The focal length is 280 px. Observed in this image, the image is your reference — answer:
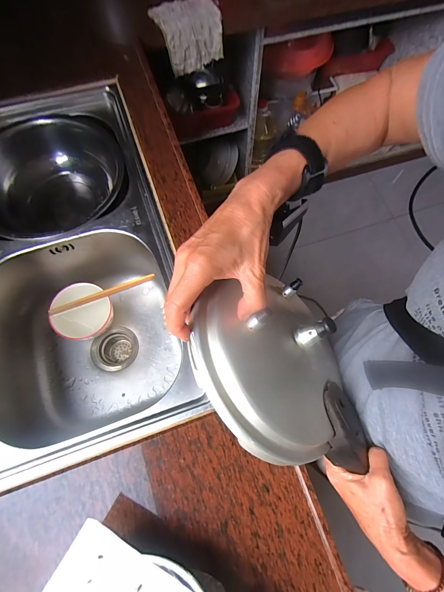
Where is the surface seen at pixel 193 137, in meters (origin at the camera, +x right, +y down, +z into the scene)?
(-0.106, -0.600, 1.139)

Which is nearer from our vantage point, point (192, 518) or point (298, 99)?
point (192, 518)

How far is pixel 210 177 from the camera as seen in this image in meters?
1.401

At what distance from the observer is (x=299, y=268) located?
5.208 ft

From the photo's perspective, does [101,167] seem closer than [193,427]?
No

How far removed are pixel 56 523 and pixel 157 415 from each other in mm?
188

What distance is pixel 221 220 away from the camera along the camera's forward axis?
231 mm

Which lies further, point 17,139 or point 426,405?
point 17,139

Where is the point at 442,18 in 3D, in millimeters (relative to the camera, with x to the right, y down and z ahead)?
(909, -1125, 1209)

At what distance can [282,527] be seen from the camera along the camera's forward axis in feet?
1.151

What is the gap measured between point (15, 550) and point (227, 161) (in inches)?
56.34

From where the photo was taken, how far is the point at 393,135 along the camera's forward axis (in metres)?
0.292

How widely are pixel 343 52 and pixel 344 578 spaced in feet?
6.178

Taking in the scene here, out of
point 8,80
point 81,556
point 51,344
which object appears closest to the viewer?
point 81,556

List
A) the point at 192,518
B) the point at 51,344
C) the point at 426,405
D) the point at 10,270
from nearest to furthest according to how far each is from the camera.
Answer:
the point at 426,405 < the point at 192,518 < the point at 10,270 < the point at 51,344

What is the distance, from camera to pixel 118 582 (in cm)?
29.1

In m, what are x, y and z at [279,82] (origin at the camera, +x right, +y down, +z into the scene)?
(0.266, -0.952, 1.337)

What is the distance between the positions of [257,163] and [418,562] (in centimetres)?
145.3

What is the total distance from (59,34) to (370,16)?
1.030 meters

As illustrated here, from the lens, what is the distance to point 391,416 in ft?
0.849

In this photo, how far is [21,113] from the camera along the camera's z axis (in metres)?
0.673

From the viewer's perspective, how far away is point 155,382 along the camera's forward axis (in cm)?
63.3

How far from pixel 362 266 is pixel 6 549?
1.763 meters
